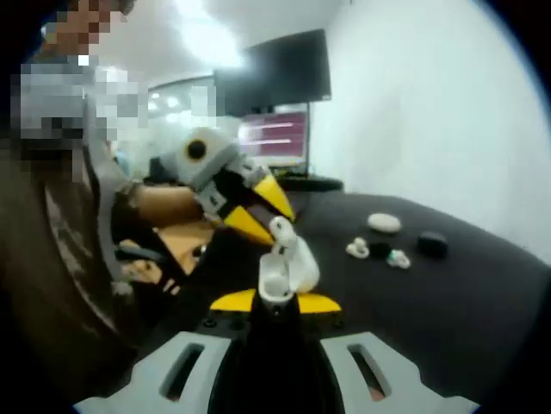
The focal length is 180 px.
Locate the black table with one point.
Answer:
(465, 292)

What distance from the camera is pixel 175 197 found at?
29.7 centimetres

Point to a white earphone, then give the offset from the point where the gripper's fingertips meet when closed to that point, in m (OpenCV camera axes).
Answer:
(281, 229), offset (-0.007, -0.040, 0.002)

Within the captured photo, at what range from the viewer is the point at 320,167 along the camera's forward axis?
1.805m

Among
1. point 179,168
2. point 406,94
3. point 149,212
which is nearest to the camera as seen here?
point 179,168

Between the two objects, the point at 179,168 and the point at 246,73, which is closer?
the point at 179,168

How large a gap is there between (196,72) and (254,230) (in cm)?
335.2

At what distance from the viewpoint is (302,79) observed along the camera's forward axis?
0.593 metres

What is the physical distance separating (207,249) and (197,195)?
0.233 ft

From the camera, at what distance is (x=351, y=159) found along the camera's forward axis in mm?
1157

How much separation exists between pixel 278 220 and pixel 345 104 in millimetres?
1351

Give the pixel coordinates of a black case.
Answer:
[432, 243]

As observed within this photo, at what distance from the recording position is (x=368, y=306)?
0.118 m

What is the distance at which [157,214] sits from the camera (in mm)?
291

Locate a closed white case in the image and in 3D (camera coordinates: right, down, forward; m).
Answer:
(384, 222), at (0.190, 0.025, 0.280)

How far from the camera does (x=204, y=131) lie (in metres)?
0.186

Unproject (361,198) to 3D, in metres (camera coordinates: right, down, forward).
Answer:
(0.311, -0.034, 0.619)

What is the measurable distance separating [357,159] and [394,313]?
1.145 metres

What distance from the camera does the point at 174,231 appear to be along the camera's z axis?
2348 millimetres

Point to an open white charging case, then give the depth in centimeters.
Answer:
(277, 277), 9.9 centimeters

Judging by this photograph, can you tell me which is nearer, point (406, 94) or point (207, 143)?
point (207, 143)

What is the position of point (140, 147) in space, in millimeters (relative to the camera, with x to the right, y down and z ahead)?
(-2297, -1016, 2332)
